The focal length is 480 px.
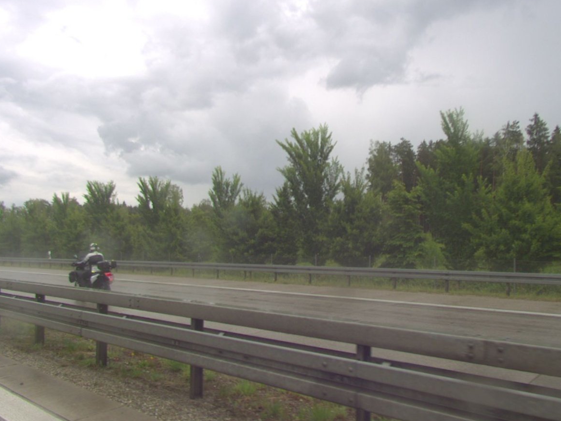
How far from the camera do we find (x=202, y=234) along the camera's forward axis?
3049cm

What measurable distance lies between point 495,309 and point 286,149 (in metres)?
15.1

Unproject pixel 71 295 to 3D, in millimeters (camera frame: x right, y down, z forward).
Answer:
(-7244, 2869, 16816)

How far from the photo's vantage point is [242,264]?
26.6 meters

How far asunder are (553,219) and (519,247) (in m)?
1.42

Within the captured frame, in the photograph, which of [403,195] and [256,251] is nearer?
[403,195]

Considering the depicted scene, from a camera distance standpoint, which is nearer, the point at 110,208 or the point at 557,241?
the point at 557,241

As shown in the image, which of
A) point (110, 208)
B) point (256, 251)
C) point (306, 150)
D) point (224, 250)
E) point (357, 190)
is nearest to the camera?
point (357, 190)

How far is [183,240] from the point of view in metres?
31.3

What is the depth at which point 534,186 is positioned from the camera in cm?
1714

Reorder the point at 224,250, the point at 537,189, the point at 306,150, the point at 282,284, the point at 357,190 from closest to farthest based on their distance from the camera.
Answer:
the point at 537,189 < the point at 282,284 < the point at 357,190 < the point at 306,150 < the point at 224,250

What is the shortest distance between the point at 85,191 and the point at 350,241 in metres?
24.5

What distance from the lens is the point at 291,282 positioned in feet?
65.9

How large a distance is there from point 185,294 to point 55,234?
36067mm

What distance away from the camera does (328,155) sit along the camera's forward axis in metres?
24.4

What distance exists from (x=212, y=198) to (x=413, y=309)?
1866 centimetres

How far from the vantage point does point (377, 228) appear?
22.0 meters

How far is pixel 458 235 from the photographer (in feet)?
62.4

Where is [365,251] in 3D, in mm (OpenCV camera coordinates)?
(3934, 1816, 21955)

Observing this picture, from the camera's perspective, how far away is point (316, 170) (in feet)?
80.0

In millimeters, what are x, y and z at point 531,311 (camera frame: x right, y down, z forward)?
(5951, 2331, 11066)

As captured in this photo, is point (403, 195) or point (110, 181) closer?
point (403, 195)

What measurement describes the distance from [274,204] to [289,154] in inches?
121
